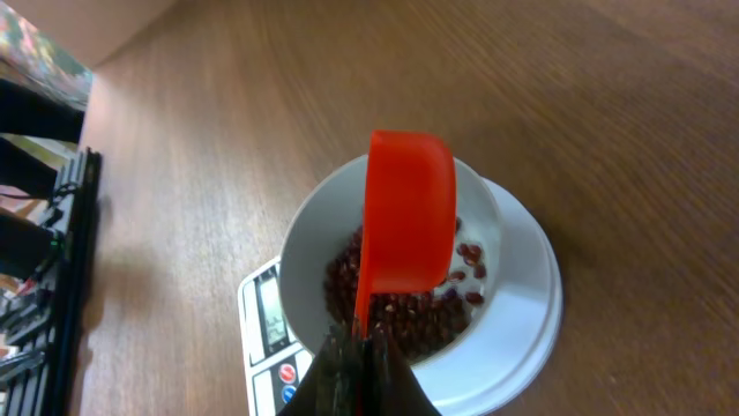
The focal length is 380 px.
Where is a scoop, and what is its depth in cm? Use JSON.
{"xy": [411, 180], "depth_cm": 10.5}
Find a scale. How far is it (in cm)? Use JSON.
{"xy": [524, 329], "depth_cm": 18.6}
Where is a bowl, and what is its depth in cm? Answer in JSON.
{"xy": [327, 221], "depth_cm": 22.8}
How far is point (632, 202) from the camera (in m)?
0.226
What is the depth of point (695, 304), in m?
0.191
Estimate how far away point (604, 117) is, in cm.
25.9
